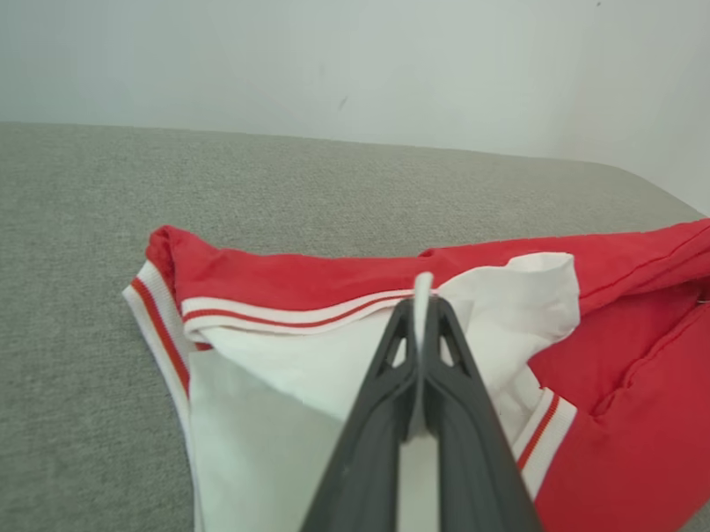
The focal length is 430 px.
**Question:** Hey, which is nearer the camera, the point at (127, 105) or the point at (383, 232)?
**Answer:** The point at (383, 232).

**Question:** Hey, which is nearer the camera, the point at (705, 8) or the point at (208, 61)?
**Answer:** The point at (208, 61).

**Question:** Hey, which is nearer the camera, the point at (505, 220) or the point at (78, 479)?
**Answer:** The point at (78, 479).

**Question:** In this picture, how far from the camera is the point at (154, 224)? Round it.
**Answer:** ~9in.

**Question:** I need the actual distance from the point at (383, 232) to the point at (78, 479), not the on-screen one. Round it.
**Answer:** ~8in.

